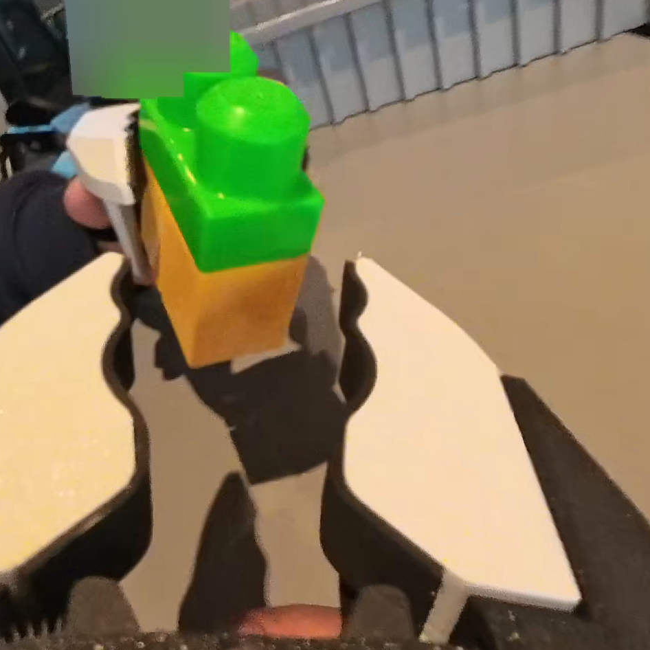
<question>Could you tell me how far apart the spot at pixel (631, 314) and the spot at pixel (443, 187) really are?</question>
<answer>15.3 cm</answer>
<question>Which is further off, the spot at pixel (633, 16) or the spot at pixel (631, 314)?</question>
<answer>the spot at pixel (633, 16)</answer>
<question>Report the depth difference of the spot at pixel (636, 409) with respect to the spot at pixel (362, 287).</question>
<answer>9.9 cm</answer>
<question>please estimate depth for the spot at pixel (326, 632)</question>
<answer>17.1 cm</answer>
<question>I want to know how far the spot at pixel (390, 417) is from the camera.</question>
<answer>8.8 cm</answer>
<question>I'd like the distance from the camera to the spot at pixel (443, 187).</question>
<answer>36.8 cm</answer>
